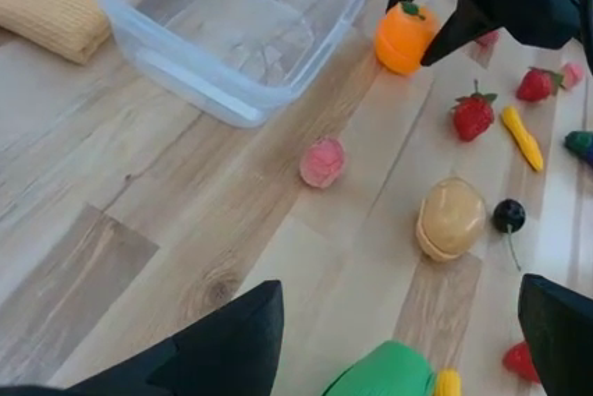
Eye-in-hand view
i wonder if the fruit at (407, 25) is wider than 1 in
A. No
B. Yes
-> B. Yes
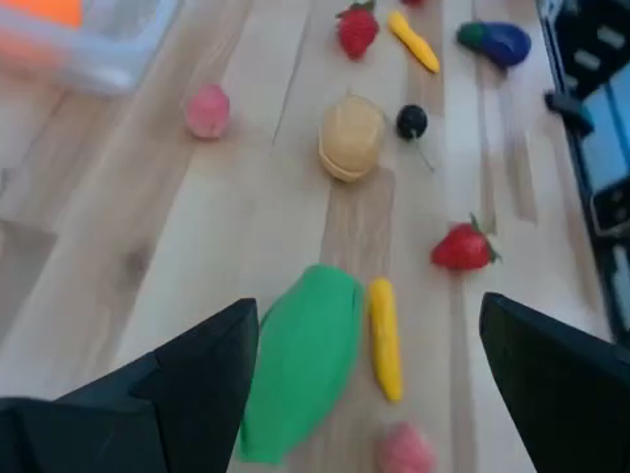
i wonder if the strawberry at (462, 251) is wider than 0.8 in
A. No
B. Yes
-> B. Yes
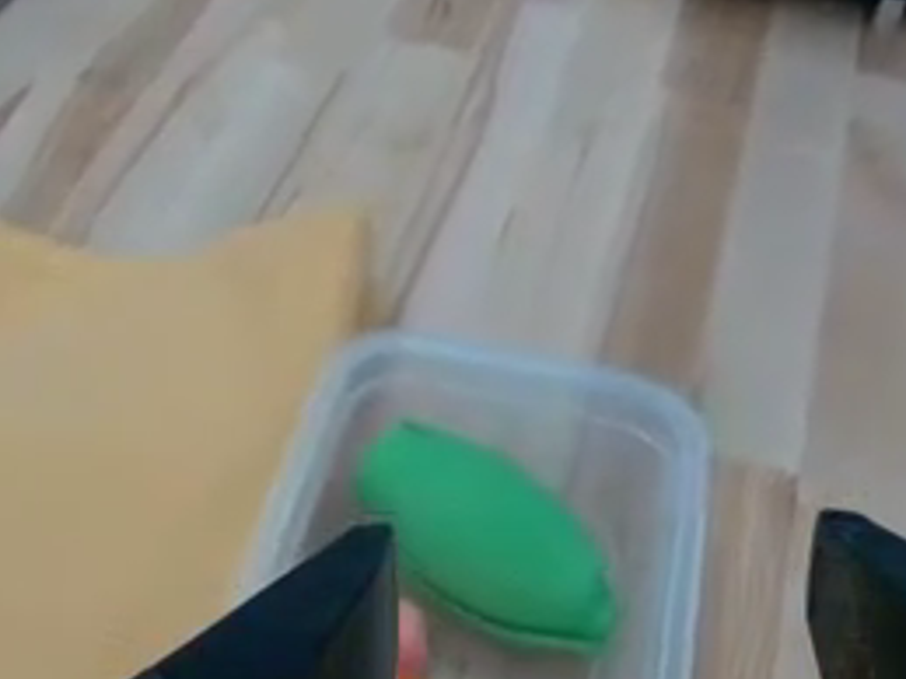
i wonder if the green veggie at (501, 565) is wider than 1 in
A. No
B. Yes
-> B. Yes
